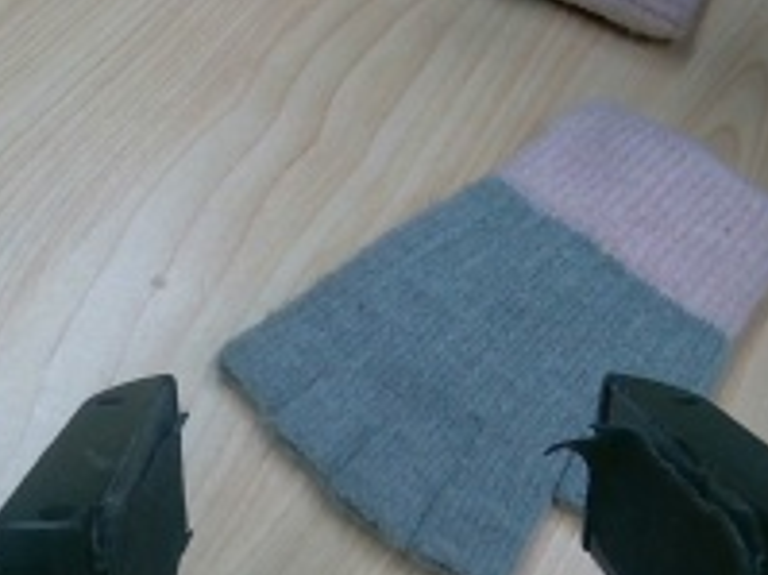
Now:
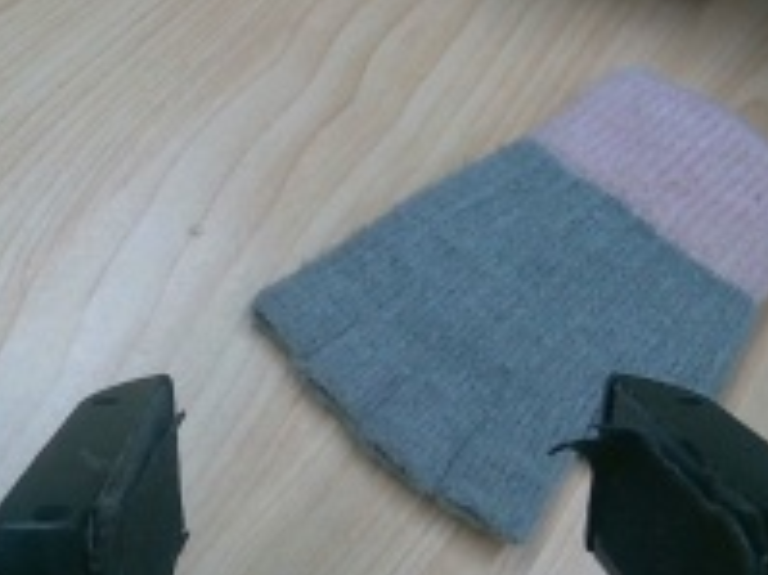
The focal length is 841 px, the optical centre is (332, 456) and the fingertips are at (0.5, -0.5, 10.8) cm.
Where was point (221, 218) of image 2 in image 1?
[185, 267]
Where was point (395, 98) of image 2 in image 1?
[359, 136]
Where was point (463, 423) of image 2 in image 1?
[435, 474]
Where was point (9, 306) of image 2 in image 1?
out of view
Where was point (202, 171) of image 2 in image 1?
[165, 219]
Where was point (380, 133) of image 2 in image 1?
[344, 174]
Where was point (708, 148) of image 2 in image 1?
[675, 181]
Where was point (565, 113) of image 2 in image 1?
[531, 148]
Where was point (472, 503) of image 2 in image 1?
[446, 558]
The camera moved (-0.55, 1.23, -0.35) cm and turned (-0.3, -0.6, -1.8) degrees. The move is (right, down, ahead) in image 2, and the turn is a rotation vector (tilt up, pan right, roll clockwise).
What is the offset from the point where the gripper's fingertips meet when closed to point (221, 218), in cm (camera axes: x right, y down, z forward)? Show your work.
Same point in image 1: (185, 267)
Lens distortion: small
Without the rotation = (185, 267) rotated by (0.3, 0.6, 1.8) degrees = (200, 258)
Shift in y = 258 − 218 = 40 px
Pixels from centre = 258 − 456 = -198 px
Depth = (focal length × move down − pixels from centre × move ahead) / shift = (841 × 1.23 − (-198) × (-0.35)) / 40 = (1034.43 − 69.3) / 40 = 965.13 / 40 = 24.1 cm
Right of the camera = (x − centre x) × depth / focal length = (221 − 332) × 24.1 / 841 = -3.2 cm
Down from the camera = (y − centre y) × depth / focal length = (218 − 456) × 24.1 / 841 = -6.8 cm
Offset = (right, down, depth) − fingertips = (-3.2, -6.8, 24.1) − (0.5, -0.5, 10.8) = (-3.7, -6.3, 13.3) cm
Would closing now pinch that exact spot? no
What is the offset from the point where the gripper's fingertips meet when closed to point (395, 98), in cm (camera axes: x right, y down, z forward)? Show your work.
Same point in image 1: (359, 136)
Lens distortion: small
Without the rotation = (359, 136) rotated by (0.3, 0.6, 1.8) degrees = (378, 132)
Shift in y = 132 − 98 = 34 px
Pixels from centre = 132 − 456 = -324 px
Depth = (focal length × move down − pixels from centre × move ahead) / shift = (841 × 1.23 − (-324) × (-0.35)) / 34 = (1034.43 − 113.4) / 34 = 921.03 / 34 = 27.1 cm
Right of the camera = (x − centre x) × depth / focal length = (395 − 332) × 27.1 / 841 = 2.0 cm
Down from the camera = (y − centre y) × depth / focal length = (98 − 456) × 27.1 / 841 = -11.5 cm
Offset = (right, down, depth) − fingertips = (2.0, -11.5, 27.1) − (0.5, -0.5, 10.8) = (1.5, -11.0, 16.3) cm
Would closing now pinch that exact spot? no
